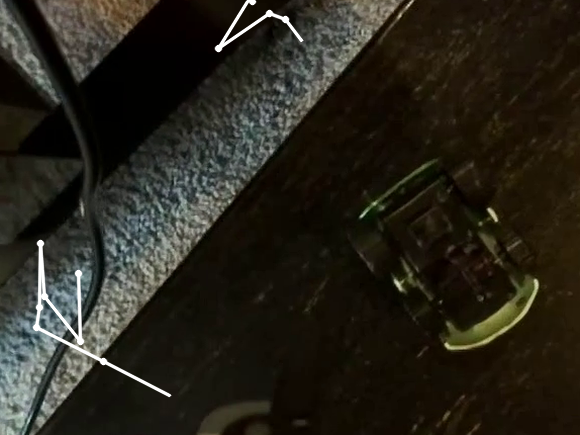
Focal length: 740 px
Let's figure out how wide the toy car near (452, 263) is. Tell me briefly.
Maybe 60 millimeters.

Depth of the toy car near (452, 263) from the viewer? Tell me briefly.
Close to 351 millimeters.

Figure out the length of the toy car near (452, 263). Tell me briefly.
90 millimeters.

